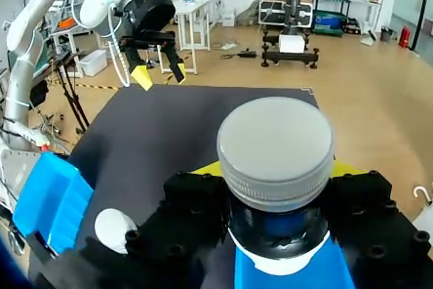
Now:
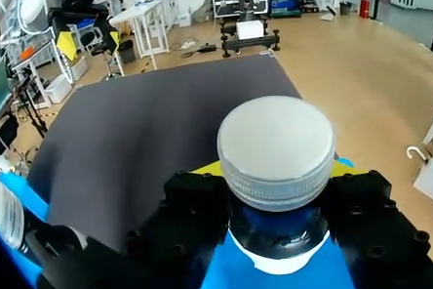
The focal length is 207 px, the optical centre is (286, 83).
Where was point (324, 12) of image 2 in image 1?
[365, 35]
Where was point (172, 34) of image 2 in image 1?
[214, 32]
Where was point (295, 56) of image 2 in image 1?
[330, 76]
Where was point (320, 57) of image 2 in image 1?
[354, 82]
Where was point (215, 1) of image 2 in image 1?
[261, 8]
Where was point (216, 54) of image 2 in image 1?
[255, 61]
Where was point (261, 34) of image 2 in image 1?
[302, 50]
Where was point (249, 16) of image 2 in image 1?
[292, 30]
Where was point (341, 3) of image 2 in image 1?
[383, 29]
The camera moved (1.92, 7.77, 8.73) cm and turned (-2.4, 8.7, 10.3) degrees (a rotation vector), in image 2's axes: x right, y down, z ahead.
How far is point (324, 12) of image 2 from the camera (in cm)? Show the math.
Same point in image 1: (365, 35)
Lens distortion: too large to triangulate
Depth by eye ≈ 397.7 cm
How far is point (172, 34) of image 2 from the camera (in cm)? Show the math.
Same point in image 1: (214, 32)
Lens distortion: too large to triangulate
Depth by eye ≈ 300.7 cm
